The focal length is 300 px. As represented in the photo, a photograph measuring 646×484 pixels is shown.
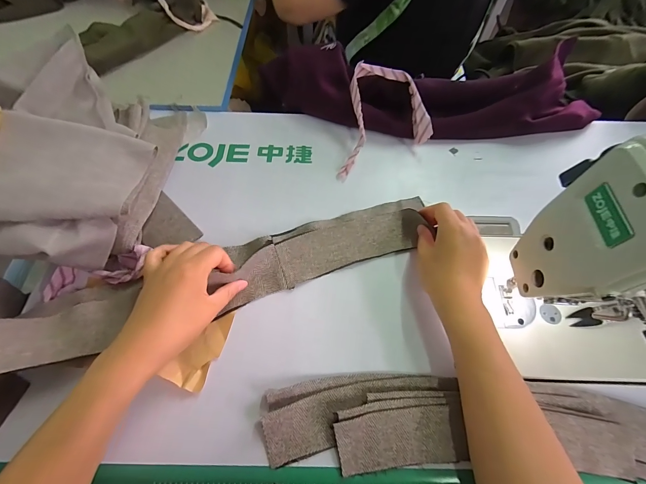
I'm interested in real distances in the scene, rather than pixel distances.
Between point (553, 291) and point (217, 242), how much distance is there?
0.36 m

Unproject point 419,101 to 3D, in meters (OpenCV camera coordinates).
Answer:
(0.147, -0.215, 0.452)

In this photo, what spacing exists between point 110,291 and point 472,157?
0.55m

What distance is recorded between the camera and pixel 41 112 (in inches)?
15.13

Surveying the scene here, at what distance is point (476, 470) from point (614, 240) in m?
0.23

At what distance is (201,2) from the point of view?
2.089 ft

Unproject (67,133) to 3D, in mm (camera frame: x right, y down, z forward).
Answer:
(-310, -132, 358)

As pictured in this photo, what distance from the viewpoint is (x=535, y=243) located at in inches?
10.89

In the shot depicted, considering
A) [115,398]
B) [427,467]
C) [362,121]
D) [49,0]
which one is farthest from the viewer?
[49,0]

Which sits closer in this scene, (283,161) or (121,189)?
(121,189)

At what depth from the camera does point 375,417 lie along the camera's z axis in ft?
0.95

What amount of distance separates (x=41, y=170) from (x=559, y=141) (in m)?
0.71

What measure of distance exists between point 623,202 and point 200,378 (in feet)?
1.27

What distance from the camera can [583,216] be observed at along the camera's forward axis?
225mm

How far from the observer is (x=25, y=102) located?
373 millimetres

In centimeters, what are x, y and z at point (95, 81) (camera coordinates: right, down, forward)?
(-30.9, -21.7, 40.0)

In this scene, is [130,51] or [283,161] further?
[130,51]

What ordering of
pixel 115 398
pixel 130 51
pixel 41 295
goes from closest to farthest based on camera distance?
pixel 115 398 → pixel 41 295 → pixel 130 51

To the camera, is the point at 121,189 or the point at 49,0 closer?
the point at 121,189

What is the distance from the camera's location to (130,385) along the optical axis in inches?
9.58

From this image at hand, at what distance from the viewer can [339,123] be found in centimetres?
49.8

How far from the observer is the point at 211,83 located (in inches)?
21.10

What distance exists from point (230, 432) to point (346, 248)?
9.31 inches
